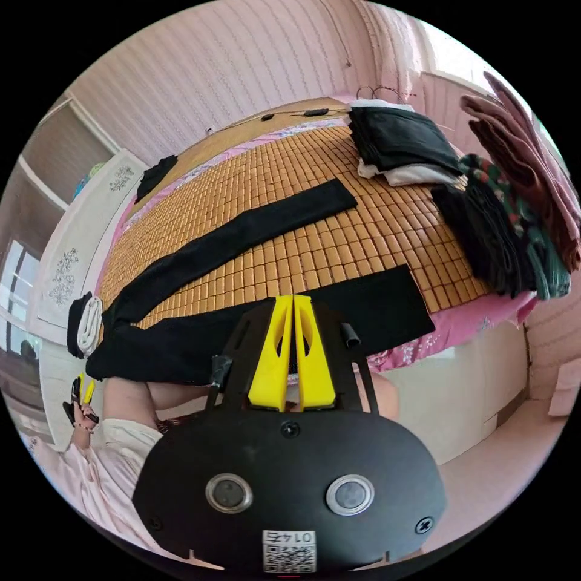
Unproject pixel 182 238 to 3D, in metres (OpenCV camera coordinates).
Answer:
(-0.332, -0.180, 0.438)

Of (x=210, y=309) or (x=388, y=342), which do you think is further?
(x=210, y=309)

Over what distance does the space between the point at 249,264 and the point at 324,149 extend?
1.487 feet

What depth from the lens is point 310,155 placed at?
1.356 ft

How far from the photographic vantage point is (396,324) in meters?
0.219

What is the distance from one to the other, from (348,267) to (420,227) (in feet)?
0.564

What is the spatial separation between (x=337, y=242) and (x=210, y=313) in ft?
0.892

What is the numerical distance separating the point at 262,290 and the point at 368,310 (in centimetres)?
17.7

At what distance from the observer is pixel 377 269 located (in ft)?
0.829

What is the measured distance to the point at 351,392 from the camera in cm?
5.9

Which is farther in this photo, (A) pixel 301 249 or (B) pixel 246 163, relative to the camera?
(B) pixel 246 163

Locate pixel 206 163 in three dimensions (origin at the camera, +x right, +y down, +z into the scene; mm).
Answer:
(-428, -675, 637)

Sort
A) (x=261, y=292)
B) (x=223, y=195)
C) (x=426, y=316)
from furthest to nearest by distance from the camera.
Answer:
(x=223, y=195), (x=261, y=292), (x=426, y=316)

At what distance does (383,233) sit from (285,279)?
0.644ft

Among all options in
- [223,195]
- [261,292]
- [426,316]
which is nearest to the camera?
[426,316]

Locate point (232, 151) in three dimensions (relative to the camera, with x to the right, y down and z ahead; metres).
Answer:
(-0.277, -0.686, 0.597)

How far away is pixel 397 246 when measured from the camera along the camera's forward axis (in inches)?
10.00

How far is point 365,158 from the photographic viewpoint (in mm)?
289

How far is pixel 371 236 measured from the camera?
0.895 ft

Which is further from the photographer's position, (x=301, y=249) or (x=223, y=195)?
(x=223, y=195)

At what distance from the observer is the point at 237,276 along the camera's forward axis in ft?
1.050

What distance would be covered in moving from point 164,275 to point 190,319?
0.183m

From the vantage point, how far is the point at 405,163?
0.247 m
